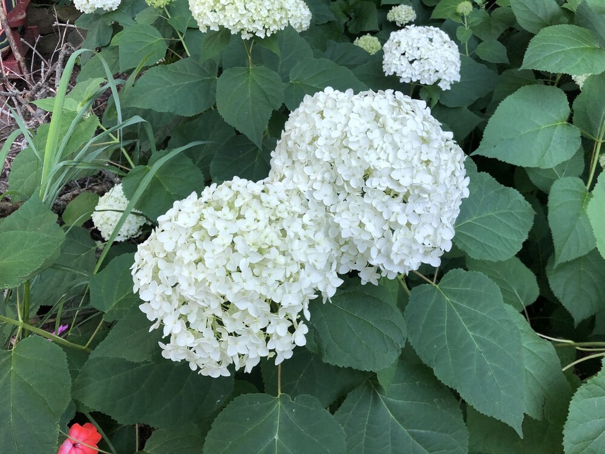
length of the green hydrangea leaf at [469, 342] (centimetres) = 14.0
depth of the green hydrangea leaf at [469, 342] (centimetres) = 48.5
